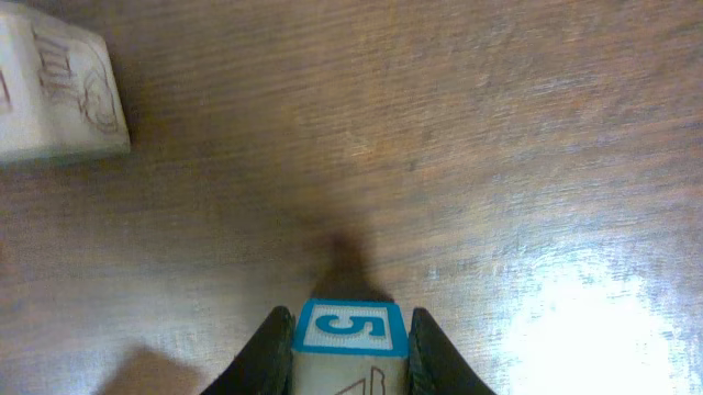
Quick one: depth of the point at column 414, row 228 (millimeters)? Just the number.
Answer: 109
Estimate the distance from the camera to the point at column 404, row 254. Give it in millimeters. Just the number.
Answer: 111
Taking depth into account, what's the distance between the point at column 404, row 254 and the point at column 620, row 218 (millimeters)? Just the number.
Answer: 66
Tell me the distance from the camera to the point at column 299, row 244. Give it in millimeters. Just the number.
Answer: 110
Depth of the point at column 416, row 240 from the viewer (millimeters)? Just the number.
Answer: 110
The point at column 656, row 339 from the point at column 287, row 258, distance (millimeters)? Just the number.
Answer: 121
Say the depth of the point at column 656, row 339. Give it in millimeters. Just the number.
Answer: 113
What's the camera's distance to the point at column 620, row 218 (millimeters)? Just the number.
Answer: 107
